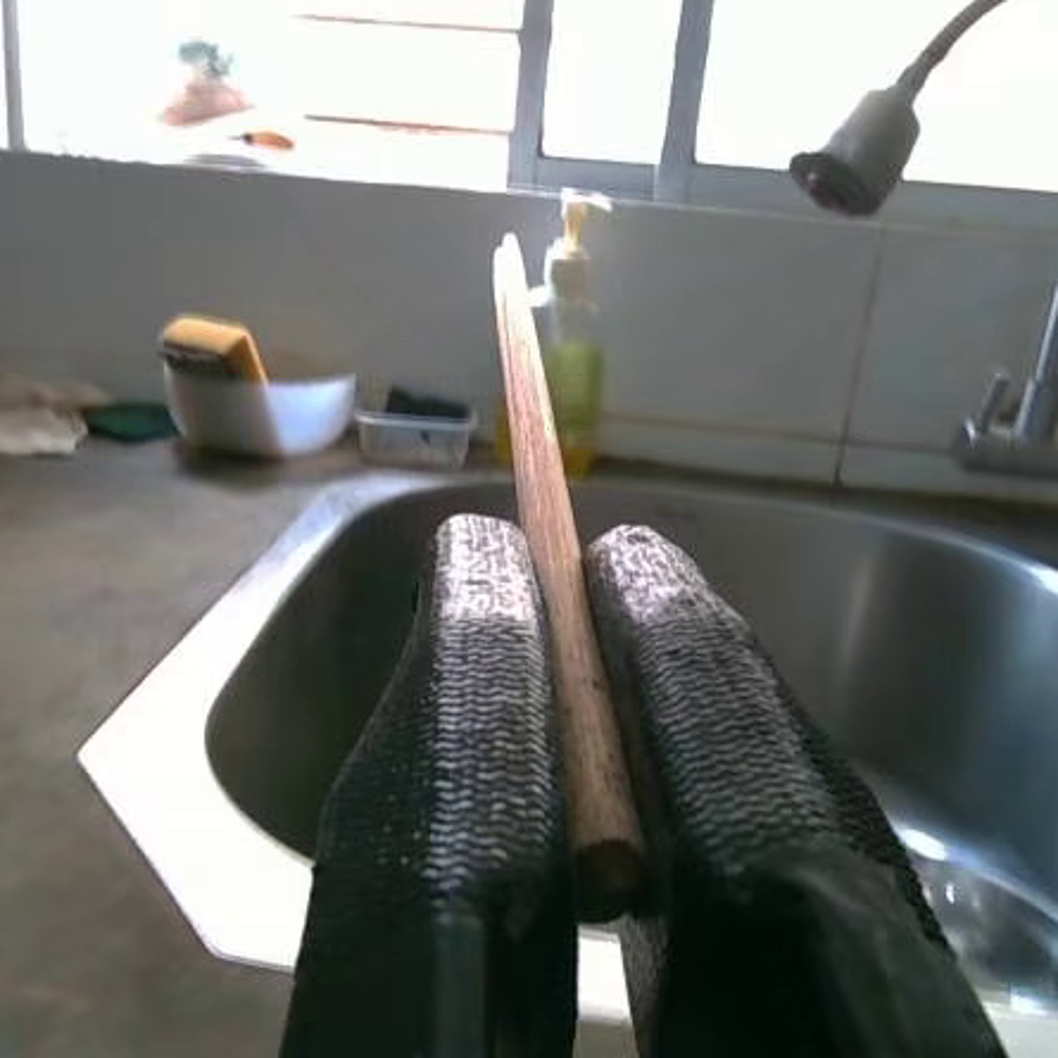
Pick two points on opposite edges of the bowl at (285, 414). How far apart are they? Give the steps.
Actual size ~ 12.1 cm
Edges: (170, 408), (350, 418)
Size in the image = sqrt((350 - 170)**2 + (418 - 408)**2) = 180 px
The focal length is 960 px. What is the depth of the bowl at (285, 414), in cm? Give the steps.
Distance = focal length * actual size / size in the image = 960 * 12.1 / 180 = 64.5 cm
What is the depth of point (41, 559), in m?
0.453
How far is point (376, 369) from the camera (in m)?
0.732
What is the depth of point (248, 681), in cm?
37.6
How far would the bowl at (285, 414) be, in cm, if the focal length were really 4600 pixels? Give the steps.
Distance = focal length * actual size / size in the image = 4600 * 12.1 / 180 = 309.2 cm
